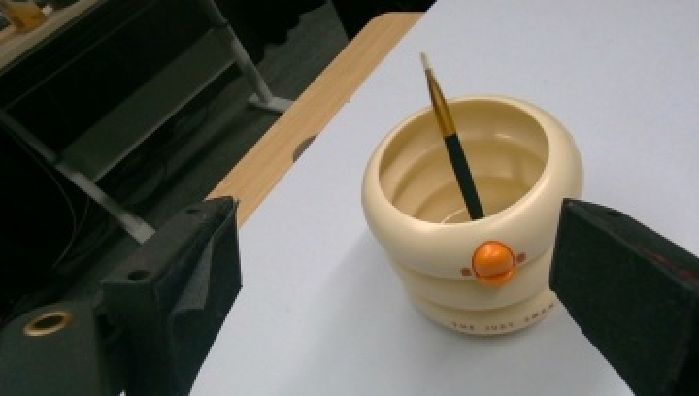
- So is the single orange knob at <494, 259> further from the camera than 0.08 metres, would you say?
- yes
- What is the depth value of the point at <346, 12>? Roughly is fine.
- 134 centimetres
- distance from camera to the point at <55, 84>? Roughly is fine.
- 134 centimetres
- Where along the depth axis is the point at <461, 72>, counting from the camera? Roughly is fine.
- 40 centimetres
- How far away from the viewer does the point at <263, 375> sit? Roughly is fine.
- 27 centimetres
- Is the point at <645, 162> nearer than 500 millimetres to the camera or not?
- yes
